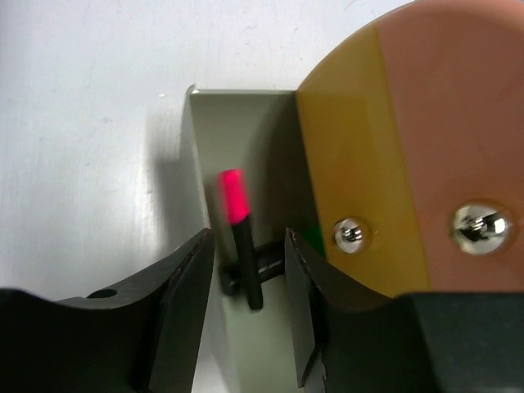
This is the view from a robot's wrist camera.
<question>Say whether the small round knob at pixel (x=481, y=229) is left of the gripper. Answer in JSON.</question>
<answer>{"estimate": false}</answer>
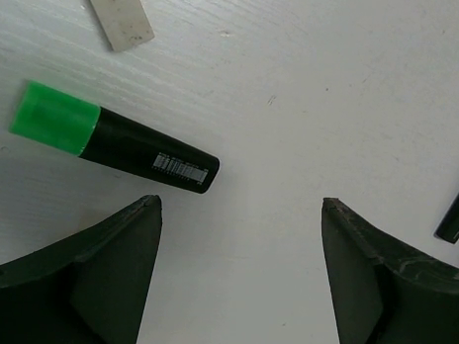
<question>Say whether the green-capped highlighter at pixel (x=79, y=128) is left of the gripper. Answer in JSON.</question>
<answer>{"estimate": true}</answer>
